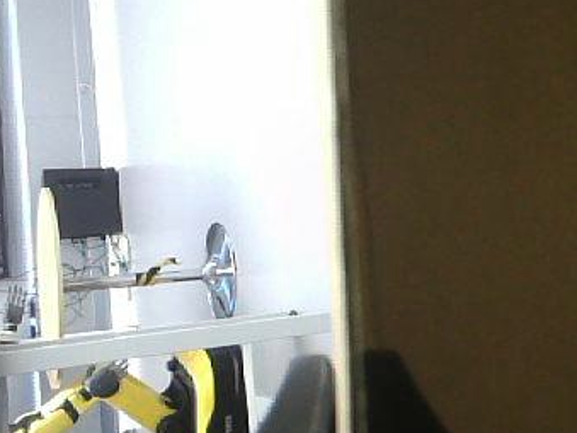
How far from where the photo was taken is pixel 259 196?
2844 mm

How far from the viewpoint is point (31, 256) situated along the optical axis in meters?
4.831

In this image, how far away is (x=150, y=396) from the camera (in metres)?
3.107

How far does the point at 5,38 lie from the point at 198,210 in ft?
6.836

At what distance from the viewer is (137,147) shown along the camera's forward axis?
14.627ft

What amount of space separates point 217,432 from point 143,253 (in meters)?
1.760

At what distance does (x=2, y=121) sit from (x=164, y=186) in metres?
1.386

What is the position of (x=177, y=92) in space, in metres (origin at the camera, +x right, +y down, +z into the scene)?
(-0.482, -0.542, 3.705)

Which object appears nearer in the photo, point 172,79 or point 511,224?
point 511,224

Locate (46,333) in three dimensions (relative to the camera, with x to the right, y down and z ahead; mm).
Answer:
(-810, 392, 2913)

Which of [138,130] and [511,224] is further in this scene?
[138,130]

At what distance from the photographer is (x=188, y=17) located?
11.518ft

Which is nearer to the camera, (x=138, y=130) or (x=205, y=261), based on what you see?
(x=205, y=261)

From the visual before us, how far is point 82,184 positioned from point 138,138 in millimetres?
603

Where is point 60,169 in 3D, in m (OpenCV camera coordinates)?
(-1.279, -0.266, 4.835)

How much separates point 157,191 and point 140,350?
98.23 inches

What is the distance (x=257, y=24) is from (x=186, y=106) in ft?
2.952

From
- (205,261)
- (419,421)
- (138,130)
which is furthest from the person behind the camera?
(138,130)

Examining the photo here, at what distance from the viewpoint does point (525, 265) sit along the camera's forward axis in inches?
5.58

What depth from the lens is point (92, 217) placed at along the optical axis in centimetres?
482.0

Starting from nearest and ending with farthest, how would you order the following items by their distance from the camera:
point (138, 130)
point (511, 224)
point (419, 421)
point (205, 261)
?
point (419, 421) → point (511, 224) → point (205, 261) → point (138, 130)

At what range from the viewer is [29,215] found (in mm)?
4839

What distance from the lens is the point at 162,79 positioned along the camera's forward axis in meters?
3.929
